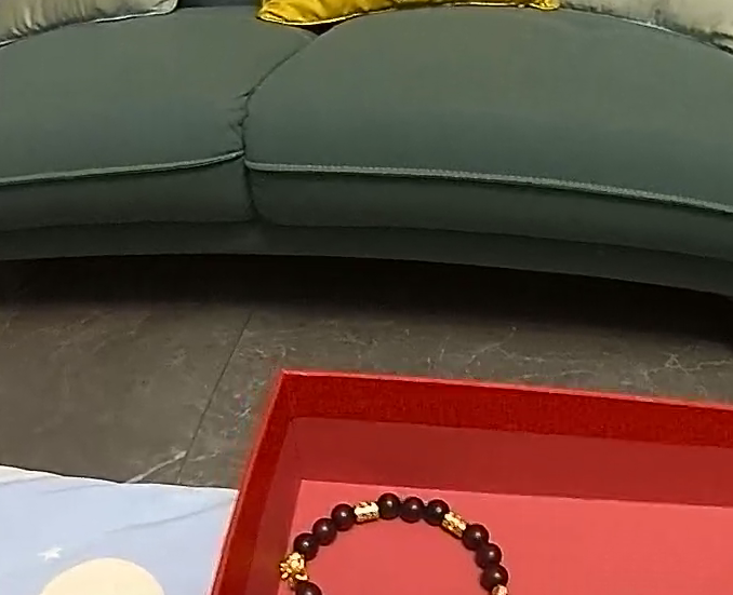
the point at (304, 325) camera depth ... 95 cm
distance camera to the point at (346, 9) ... 89 cm
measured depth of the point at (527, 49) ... 74 cm
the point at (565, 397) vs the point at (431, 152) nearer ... The point at (565, 397)
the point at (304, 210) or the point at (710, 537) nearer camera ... The point at (710, 537)
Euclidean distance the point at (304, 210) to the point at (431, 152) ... 15 cm
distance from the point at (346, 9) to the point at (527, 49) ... 29 cm
